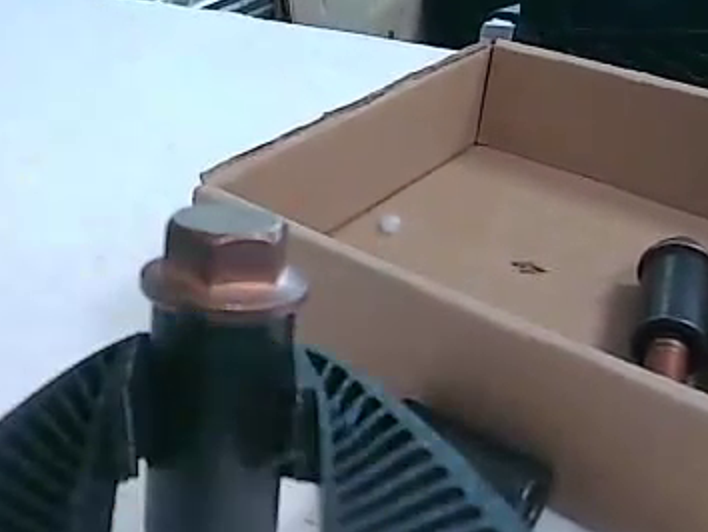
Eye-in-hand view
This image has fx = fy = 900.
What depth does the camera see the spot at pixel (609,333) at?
30.7 cm
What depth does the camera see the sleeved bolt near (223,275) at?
11.7 cm
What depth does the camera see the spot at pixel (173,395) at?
12.2 cm
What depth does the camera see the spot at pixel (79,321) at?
28.8 cm
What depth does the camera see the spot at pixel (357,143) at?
34.5 cm
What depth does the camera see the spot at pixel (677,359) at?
27.5 cm
